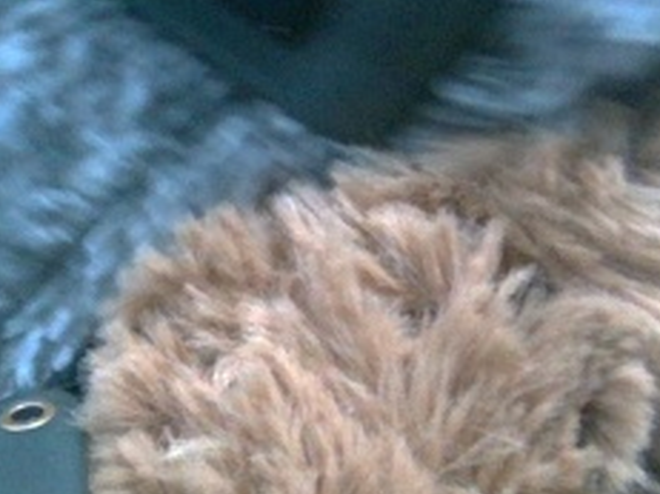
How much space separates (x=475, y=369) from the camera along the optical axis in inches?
2.86

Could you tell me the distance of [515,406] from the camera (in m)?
0.071

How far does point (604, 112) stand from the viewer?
7.9cm

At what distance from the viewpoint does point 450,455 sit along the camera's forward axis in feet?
0.230

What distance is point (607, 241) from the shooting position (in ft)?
0.247

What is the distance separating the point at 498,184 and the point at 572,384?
0.085 ft

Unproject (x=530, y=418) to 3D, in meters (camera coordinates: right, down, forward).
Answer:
(0.023, 0.020, 0.071)

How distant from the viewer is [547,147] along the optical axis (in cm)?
8.0

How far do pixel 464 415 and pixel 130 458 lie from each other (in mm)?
39

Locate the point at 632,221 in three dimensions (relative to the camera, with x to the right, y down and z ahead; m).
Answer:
(0.036, -0.003, 0.075)

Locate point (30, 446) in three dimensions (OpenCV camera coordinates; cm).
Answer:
(-3.4, 2.2, 6.7)

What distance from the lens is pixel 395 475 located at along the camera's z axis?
0.223 ft

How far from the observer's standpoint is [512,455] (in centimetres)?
7.0

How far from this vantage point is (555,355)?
7.3 centimetres

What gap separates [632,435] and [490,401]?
0.63 inches

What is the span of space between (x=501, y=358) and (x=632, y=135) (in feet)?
0.109
